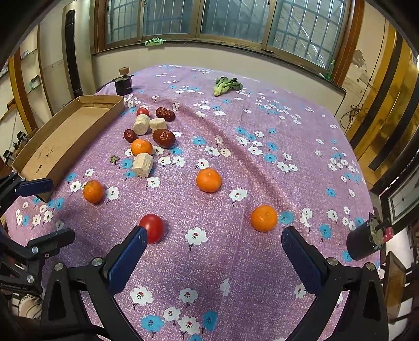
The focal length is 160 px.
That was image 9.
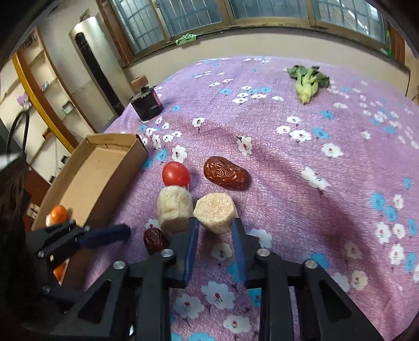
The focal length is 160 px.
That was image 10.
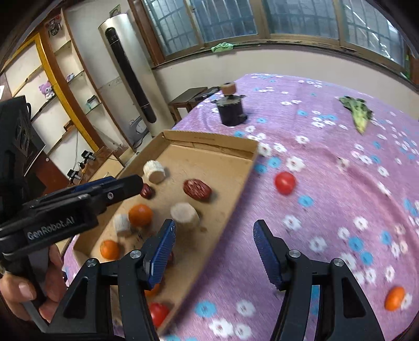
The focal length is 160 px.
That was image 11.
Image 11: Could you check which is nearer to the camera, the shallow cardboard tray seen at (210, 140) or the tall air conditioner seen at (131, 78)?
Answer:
the shallow cardboard tray
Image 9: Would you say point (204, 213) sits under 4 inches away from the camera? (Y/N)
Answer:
N
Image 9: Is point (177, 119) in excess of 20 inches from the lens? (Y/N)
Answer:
N
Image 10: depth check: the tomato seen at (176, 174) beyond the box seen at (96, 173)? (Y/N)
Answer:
N
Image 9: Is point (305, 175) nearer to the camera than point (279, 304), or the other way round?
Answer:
point (279, 304)
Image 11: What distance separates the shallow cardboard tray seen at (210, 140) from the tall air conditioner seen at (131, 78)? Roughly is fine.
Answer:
66 inches
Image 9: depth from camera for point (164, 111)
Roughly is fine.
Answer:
12 inches
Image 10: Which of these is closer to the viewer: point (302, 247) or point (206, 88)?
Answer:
point (302, 247)
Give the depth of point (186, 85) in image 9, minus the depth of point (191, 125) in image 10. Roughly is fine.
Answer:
10 inches
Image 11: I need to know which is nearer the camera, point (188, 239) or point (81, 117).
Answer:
point (188, 239)
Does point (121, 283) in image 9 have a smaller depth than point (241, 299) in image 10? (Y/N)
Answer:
Y
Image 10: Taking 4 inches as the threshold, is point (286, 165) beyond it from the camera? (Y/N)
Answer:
Y
